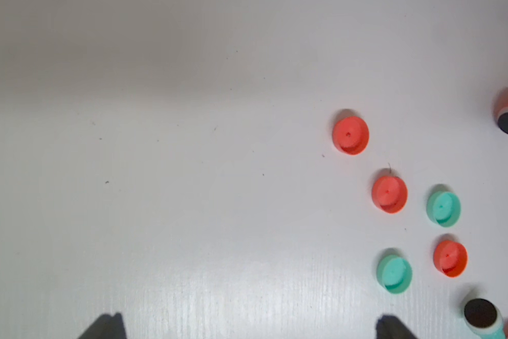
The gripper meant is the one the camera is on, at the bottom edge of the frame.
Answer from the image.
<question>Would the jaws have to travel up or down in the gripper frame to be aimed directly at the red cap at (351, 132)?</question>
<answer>down</answer>
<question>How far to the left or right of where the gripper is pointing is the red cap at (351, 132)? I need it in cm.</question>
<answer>right: 7.5</answer>
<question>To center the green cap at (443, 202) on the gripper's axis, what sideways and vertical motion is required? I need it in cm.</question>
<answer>right: 15.5, then down: 7.9</answer>
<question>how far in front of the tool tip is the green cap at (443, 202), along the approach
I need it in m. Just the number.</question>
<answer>0.161</answer>
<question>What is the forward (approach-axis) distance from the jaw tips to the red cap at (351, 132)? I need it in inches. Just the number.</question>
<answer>6.5</answer>
